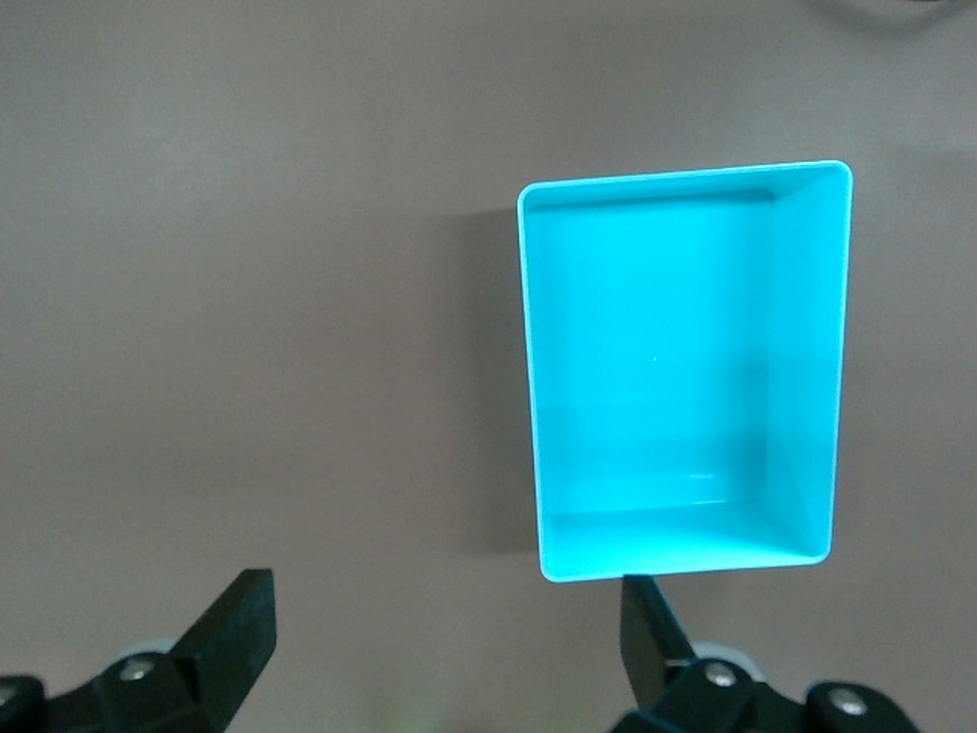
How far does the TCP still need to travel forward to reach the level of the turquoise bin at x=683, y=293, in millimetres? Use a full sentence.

The along-axis distance from the fingertips to the turquoise bin at x=683, y=293 works out to 388 millimetres.

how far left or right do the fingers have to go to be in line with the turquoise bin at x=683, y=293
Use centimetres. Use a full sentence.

Relative to the jaws, the side-to-side position of the turquoise bin at x=683, y=293 is 19.0 centimetres to the right.

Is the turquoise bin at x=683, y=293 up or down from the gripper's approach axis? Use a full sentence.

To aim directly at the turquoise bin at x=683, y=293, the end effector must shift, in its own frame, up.

